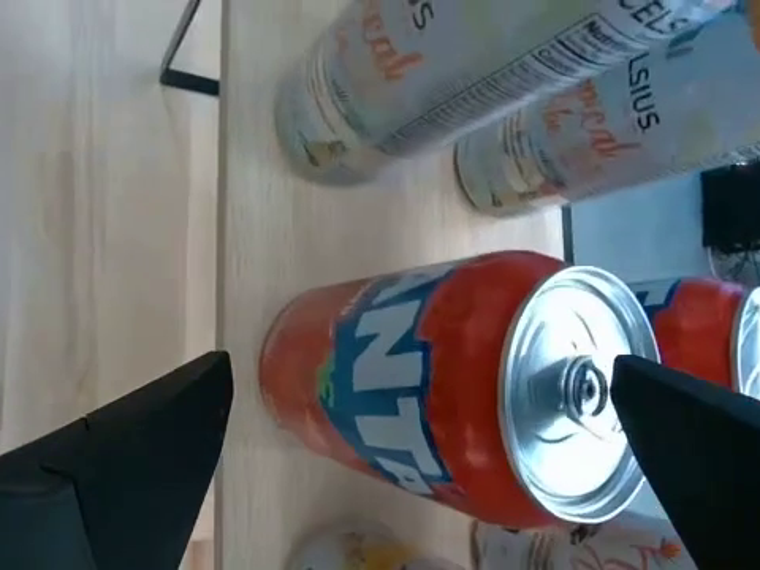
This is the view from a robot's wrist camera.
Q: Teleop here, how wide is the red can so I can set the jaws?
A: 2.2 in
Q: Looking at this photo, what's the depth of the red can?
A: 4.0 in
